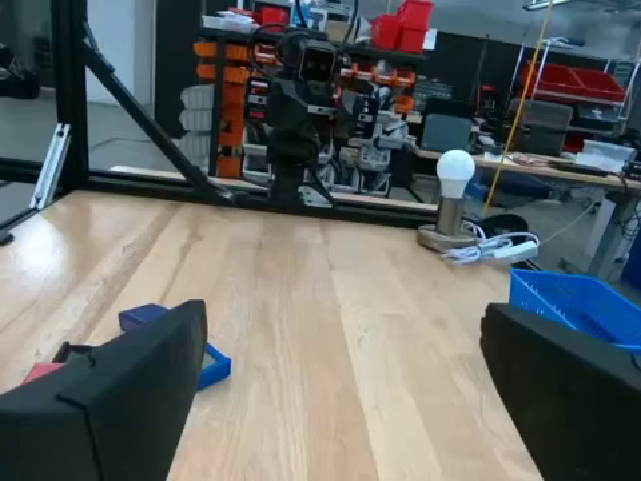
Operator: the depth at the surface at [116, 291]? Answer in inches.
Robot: 17.4 in, roughly.
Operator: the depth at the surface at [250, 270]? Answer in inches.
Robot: 21.0 in, roughly.
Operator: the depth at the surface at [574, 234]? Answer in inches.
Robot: 141.9 in, roughly.
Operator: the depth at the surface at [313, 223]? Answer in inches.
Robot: 28.7 in, roughly.
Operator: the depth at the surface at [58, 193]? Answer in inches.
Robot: 26.7 in, roughly.
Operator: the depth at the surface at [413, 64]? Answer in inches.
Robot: 87.6 in, roughly.
